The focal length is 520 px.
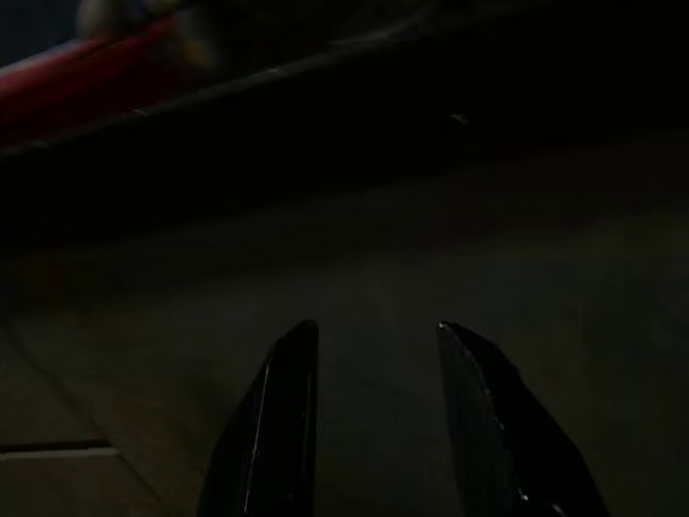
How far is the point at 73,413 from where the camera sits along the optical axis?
40.7cm

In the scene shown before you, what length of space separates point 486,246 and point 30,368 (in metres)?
0.342

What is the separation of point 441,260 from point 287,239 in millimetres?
82

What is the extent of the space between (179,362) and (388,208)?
18.9 cm

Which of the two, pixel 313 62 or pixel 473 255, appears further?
pixel 473 255

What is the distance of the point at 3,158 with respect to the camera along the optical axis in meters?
0.249

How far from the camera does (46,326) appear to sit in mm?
348

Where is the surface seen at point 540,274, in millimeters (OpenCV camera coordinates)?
(99, 8, 263)

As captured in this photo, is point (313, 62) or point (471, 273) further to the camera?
point (471, 273)

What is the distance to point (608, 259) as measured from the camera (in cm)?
25.2

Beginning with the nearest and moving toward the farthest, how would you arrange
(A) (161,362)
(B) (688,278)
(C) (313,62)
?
(C) (313,62) < (B) (688,278) < (A) (161,362)

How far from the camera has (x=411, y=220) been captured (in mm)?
256

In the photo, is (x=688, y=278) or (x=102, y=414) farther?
(x=102, y=414)

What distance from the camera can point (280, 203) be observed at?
0.858ft

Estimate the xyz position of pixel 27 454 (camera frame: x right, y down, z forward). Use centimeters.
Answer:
(-28.7, 17.8, 45.9)

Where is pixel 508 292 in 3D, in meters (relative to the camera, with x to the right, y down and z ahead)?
(0.086, 0.017, 0.273)

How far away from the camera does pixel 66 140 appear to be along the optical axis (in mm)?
237

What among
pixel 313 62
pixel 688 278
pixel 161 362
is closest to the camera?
pixel 313 62

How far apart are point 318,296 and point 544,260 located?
4.81 inches

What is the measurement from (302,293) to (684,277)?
194 mm

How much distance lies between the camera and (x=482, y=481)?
7.9cm

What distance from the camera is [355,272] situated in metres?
0.280

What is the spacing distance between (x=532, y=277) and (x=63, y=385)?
0.345m
